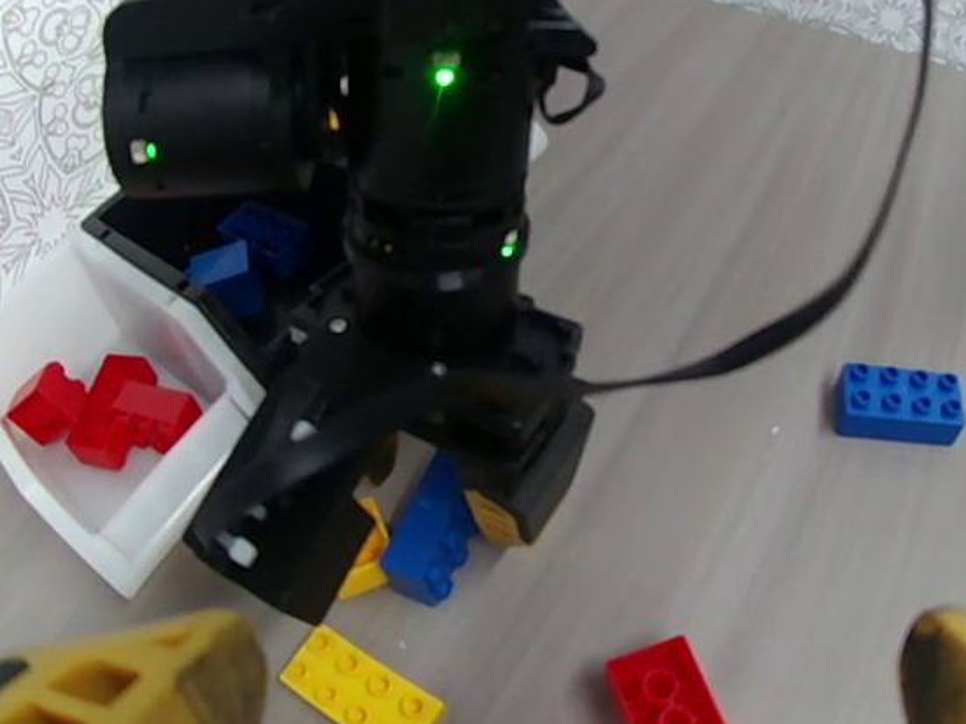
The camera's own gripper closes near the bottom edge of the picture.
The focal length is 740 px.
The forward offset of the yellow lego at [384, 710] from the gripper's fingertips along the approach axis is 3.5 in.
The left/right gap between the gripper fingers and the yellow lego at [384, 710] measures 2.9 in left.
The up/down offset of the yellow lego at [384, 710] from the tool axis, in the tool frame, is 6.5 in down.
